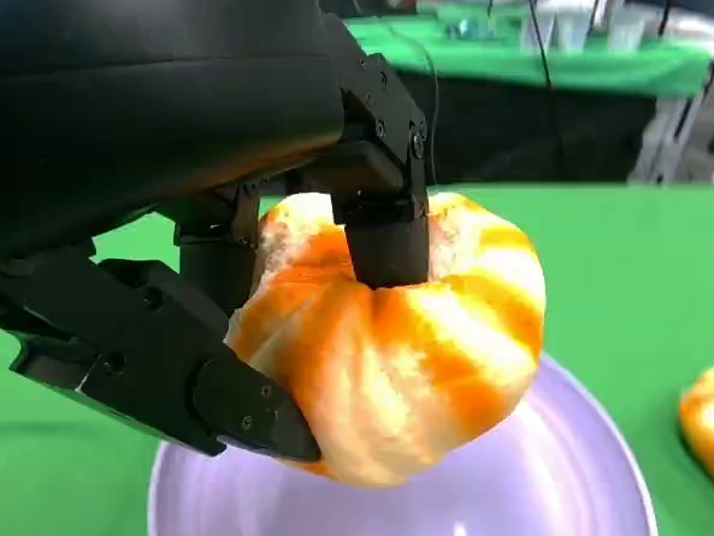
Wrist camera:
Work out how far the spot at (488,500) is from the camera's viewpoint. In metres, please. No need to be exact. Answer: 0.20 m
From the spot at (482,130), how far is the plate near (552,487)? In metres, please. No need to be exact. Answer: 0.75 m
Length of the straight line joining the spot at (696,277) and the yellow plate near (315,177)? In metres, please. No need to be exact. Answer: Not in view
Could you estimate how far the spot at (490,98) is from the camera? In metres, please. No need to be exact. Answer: 0.83 m
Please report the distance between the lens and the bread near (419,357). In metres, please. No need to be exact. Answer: 0.12 m
